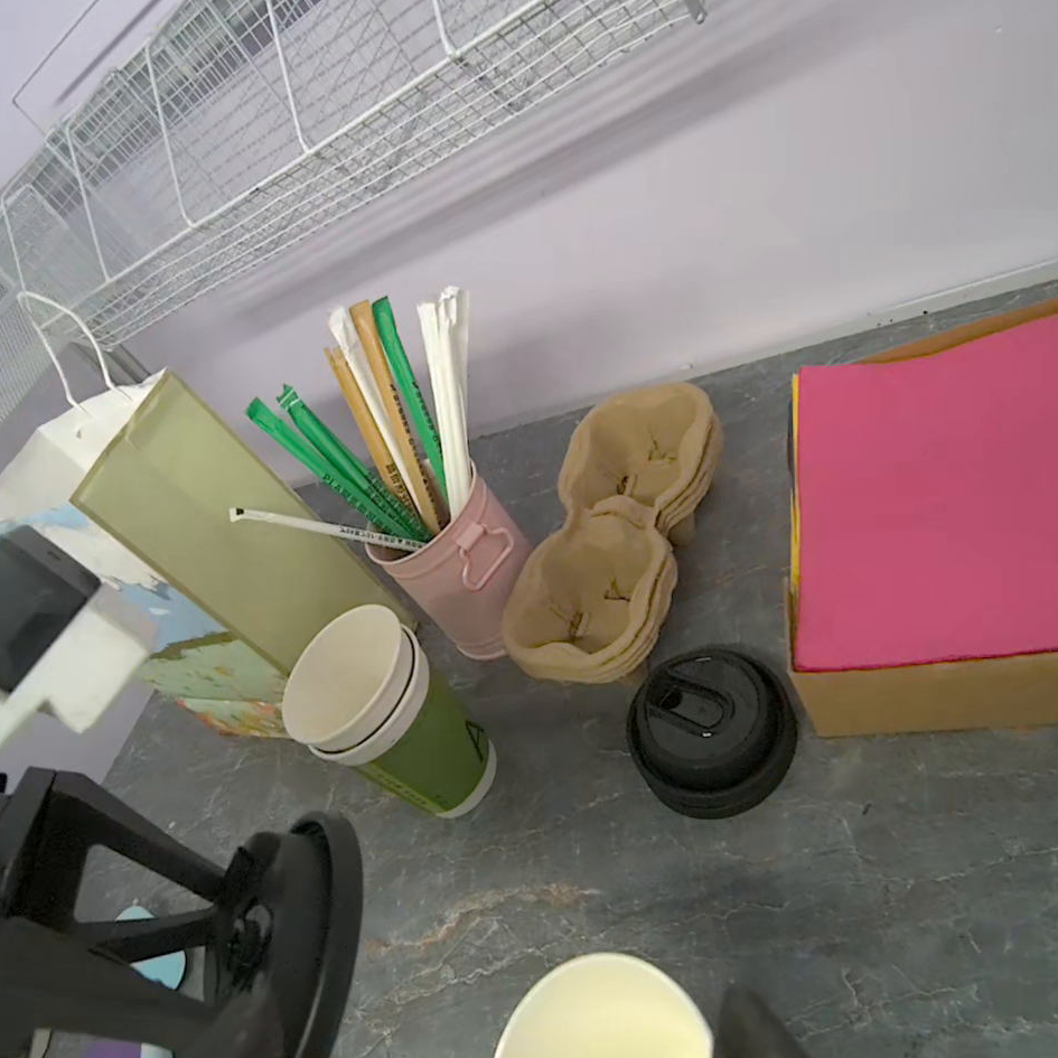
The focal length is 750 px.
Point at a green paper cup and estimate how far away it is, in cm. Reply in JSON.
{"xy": [425, 749], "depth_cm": 44.6}
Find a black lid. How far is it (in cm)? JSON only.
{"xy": [709, 726], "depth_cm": 40.2}
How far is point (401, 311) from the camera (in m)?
0.725
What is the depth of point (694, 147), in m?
0.535
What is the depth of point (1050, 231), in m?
0.502
